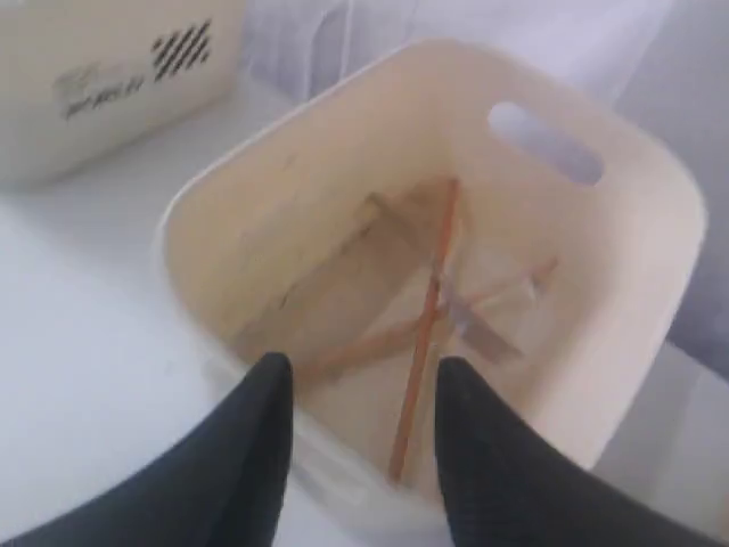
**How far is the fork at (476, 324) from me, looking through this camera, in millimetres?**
That's 383 mm.

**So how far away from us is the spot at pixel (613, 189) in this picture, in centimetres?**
Somewhere near 32.5 cm.

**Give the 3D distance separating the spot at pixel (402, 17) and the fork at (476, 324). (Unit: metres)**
Close to 0.242 m.

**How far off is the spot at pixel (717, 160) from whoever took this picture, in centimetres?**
Estimated at 36.9 cm.

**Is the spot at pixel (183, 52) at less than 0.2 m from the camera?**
no

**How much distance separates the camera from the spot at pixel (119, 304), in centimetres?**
34.1 cm or so.

